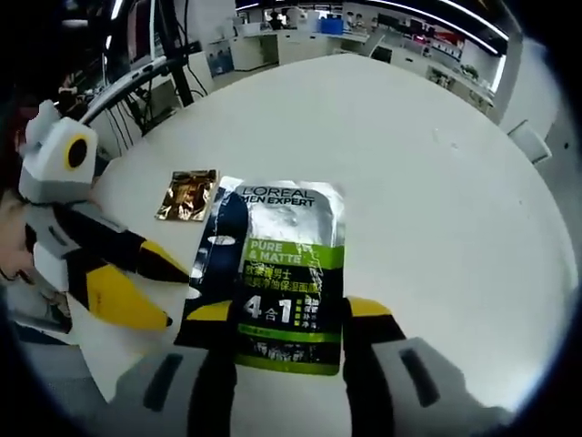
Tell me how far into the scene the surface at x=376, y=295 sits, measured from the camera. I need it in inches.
approximately 4.8 in

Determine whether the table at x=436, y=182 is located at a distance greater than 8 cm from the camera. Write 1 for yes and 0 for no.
1

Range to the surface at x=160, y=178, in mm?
approximately 201 mm

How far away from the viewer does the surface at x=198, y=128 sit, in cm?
approximately 25.5 cm

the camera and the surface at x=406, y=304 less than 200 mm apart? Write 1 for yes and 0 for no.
1

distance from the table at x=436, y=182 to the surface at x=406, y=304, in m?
approximately 0.150 m

